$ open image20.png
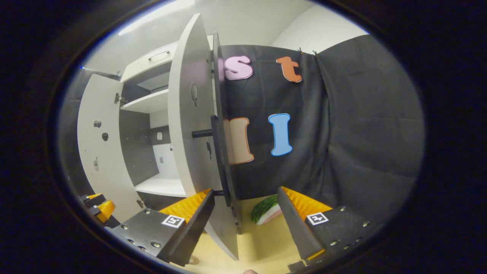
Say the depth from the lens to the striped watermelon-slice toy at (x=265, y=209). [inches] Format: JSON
{"result_in": 19}
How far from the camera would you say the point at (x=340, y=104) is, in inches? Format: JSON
{"result_in": 23}
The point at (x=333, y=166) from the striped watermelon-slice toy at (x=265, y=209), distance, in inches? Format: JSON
{"result_in": 23}
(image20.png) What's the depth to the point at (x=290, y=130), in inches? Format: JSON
{"result_in": 28}
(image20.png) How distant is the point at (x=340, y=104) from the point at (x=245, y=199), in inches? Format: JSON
{"result_in": 39}
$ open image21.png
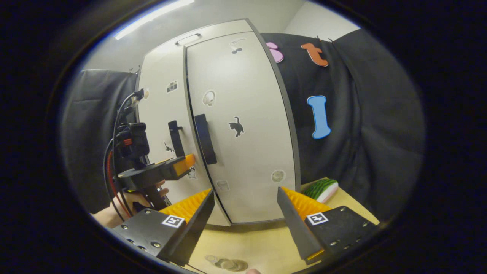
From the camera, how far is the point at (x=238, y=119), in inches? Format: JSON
{"result_in": 12}
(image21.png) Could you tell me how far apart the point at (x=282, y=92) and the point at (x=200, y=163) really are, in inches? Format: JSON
{"result_in": 12}
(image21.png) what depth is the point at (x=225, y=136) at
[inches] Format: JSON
{"result_in": 13}
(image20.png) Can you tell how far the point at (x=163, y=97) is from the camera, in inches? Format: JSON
{"result_in": 17}
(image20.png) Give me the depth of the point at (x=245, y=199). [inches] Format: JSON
{"result_in": 29}
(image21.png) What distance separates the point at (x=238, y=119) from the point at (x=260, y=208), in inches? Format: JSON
{"result_in": 13}
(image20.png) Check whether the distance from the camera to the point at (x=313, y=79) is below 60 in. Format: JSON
{"result": true}
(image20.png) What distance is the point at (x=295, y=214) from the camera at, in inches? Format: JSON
{"result_in": 3}
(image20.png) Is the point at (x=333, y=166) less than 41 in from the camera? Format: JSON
{"result": true}
